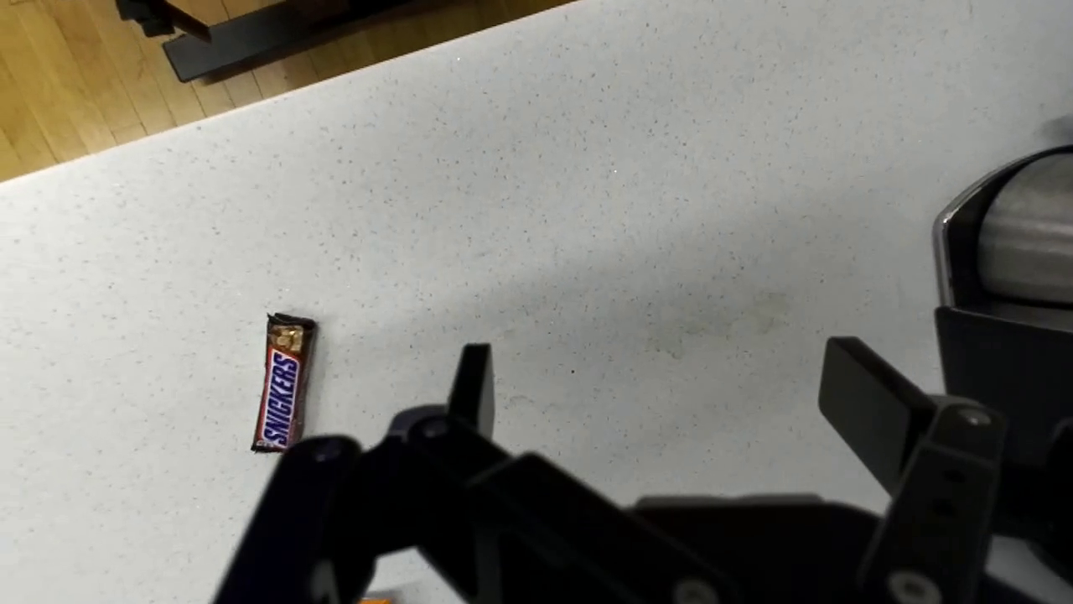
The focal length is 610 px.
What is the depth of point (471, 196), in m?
0.49
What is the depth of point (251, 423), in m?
0.50
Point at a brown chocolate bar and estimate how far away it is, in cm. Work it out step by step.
Location: (285, 387)
Opposite edges: (276, 451), (293, 316)
Span in pixels = √((293 − 276)² + (451 − 316)²) = 136 px
Real span ≈ 11.0 cm
Depth = focal length × real span / span in pixels = 610 × 11.0 / 136 = 49.3 cm
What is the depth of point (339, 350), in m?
0.49
